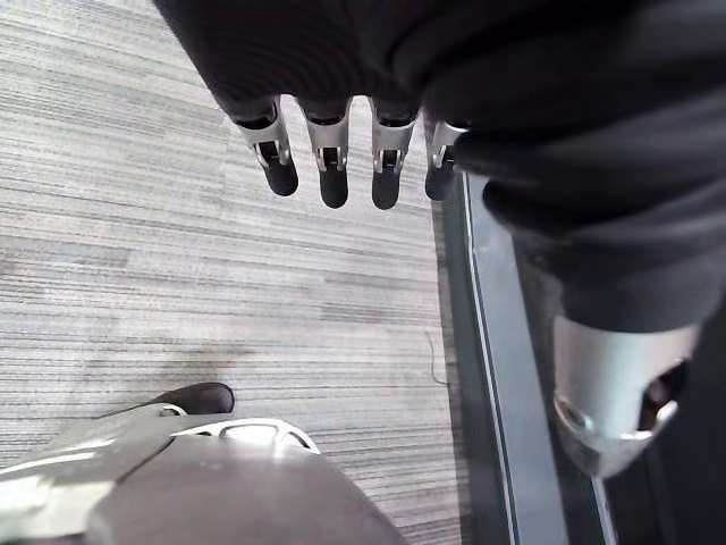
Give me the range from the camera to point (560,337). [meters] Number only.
0.080
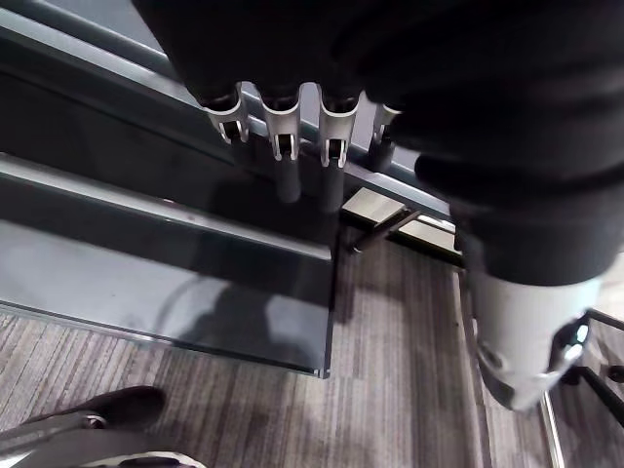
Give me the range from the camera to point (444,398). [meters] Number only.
0.693
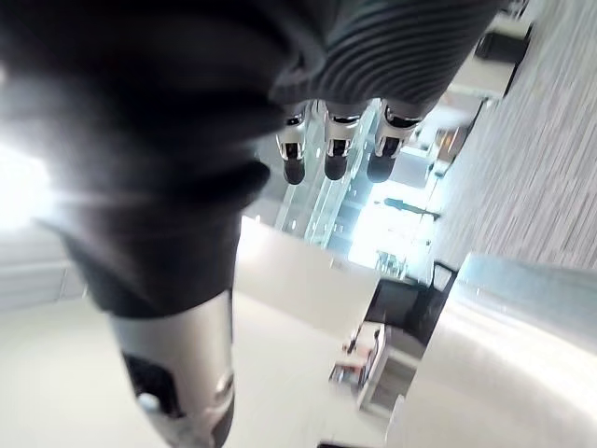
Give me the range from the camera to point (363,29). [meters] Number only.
0.067
